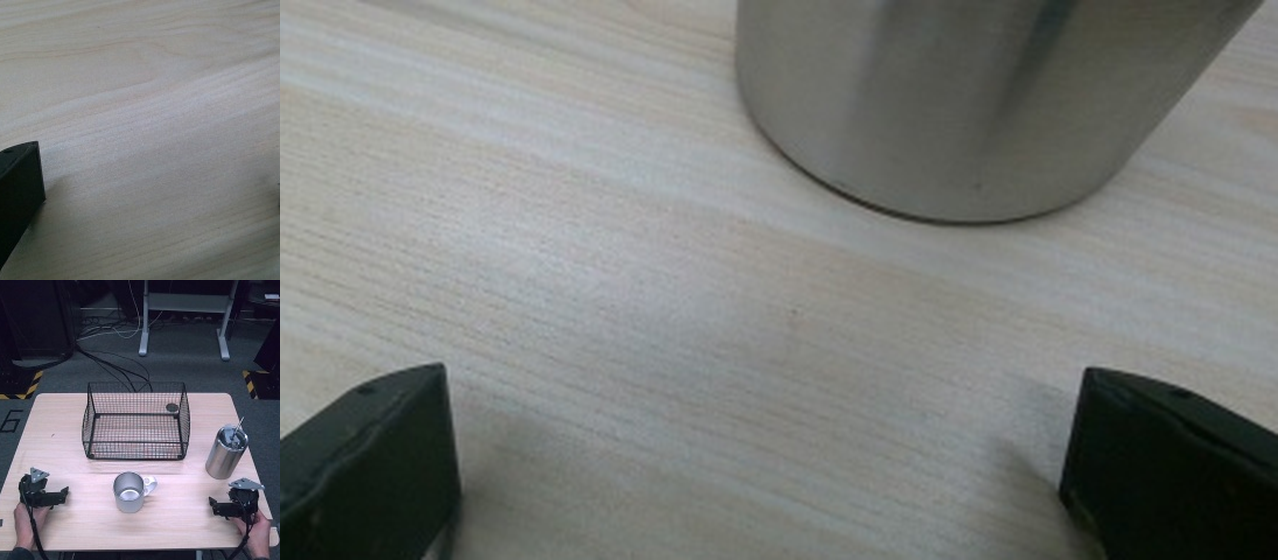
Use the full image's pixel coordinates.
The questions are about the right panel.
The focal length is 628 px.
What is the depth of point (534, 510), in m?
0.097
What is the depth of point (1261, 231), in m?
0.120
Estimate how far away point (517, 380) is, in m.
0.107
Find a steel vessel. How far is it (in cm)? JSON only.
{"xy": [982, 99], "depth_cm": 9.5}
